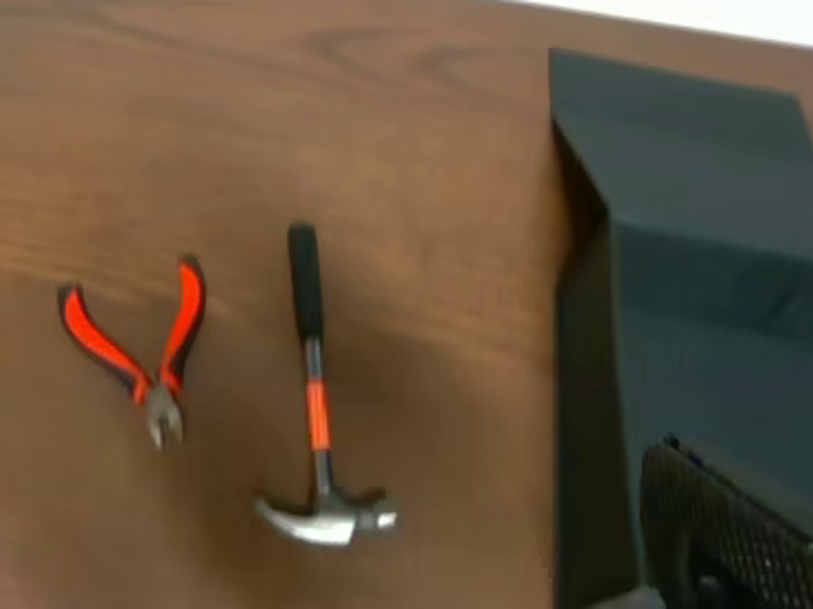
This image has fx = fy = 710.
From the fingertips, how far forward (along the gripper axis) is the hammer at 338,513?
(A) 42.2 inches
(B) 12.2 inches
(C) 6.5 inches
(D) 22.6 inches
(C)
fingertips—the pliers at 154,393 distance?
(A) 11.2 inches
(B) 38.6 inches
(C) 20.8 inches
(A)
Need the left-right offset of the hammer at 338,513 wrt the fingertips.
0.7 inches to the right.
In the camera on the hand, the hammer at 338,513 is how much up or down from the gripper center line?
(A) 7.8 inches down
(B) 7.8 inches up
(A)
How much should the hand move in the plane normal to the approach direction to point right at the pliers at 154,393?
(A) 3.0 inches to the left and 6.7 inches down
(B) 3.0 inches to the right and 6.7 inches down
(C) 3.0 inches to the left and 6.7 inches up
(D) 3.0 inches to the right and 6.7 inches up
(A)
